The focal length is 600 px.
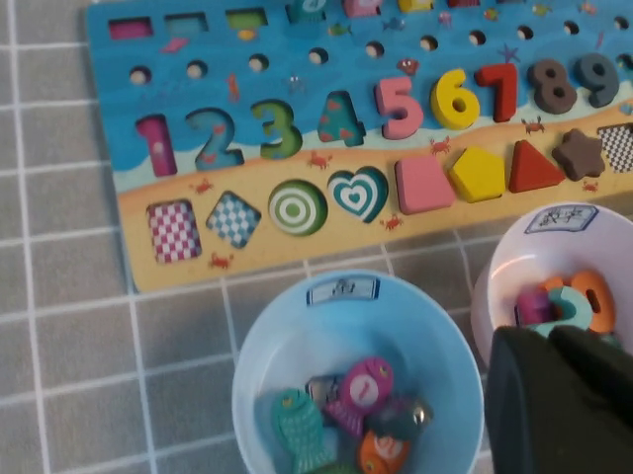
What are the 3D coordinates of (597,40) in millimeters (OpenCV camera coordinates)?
(217, -158, 469)

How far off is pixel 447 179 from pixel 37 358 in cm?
26.7

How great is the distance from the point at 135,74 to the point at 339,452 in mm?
265

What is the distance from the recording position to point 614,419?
78mm

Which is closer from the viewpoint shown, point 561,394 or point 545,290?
point 561,394

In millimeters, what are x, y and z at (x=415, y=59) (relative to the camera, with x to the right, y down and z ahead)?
(70, -132, 432)

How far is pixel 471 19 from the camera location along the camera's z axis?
1.496 feet

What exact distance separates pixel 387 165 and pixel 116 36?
0.644ft

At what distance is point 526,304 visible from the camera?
1.223 ft

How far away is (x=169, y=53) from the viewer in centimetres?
39.7

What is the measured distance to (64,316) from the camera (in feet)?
1.076

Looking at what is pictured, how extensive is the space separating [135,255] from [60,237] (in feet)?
0.140

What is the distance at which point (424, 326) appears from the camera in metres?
0.326

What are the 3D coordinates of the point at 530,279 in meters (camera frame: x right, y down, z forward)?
(0.134, 0.023, 0.381)

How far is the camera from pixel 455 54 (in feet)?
1.444

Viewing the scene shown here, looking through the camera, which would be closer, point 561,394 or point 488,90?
point 561,394

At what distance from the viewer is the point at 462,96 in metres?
0.420

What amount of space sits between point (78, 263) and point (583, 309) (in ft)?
0.973

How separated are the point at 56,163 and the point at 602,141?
364 millimetres

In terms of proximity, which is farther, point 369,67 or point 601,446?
point 369,67

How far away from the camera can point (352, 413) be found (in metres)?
0.321
